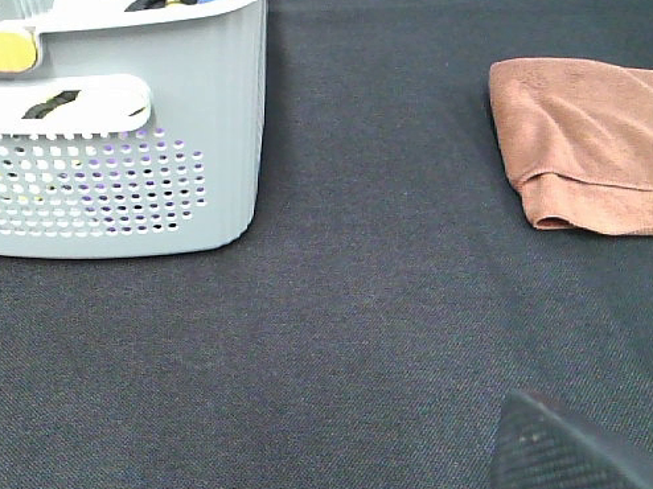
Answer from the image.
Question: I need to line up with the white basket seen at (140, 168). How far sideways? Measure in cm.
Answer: left: 4.8 cm

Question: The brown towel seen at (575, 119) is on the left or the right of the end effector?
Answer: right

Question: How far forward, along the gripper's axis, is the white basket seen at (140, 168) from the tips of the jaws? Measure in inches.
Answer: around 10.1 in

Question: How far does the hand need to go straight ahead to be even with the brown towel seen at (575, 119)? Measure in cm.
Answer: around 36.1 cm

